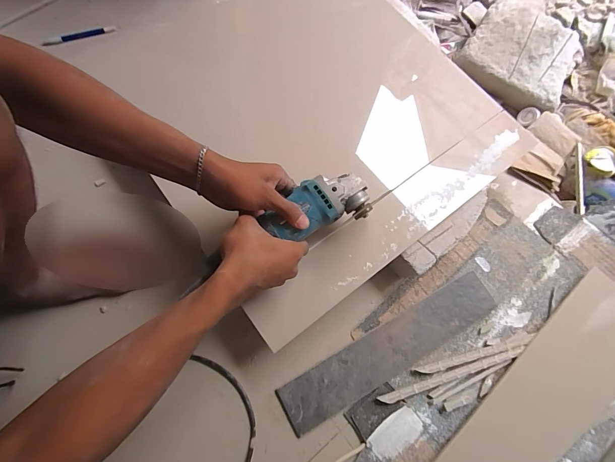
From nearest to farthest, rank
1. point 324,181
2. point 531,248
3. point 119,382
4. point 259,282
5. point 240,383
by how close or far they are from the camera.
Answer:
point 119,382
point 259,282
point 324,181
point 240,383
point 531,248

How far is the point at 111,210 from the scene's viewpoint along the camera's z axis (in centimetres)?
63.5

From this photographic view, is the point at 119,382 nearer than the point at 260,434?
Yes

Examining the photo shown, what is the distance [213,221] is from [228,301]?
0.342 metres

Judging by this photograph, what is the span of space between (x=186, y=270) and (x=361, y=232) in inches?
14.48

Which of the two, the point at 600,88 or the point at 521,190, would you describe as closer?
the point at 521,190

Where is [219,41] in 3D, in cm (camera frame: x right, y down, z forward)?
(-21.0, -44.9, 79.1)

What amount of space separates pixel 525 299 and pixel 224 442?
0.554m

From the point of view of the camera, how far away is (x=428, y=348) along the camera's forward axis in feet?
1.815

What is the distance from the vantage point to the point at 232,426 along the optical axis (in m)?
0.504

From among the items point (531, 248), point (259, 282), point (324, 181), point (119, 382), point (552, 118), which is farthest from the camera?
point (552, 118)

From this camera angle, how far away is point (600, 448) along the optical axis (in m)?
0.513

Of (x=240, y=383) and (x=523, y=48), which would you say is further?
(x=523, y=48)

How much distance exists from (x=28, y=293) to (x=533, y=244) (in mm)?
836

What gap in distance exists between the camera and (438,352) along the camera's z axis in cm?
55.3

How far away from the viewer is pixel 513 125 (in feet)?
2.067

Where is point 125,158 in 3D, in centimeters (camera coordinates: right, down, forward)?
(-22.2, -8.8, 40.6)

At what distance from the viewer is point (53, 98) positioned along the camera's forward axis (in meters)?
0.353

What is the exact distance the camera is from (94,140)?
385 mm

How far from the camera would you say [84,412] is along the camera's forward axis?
29.9 cm

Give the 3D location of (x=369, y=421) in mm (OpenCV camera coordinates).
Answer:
(95, 294, 513)

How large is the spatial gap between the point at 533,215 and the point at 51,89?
77.9 centimetres

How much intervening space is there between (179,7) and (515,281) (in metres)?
0.911
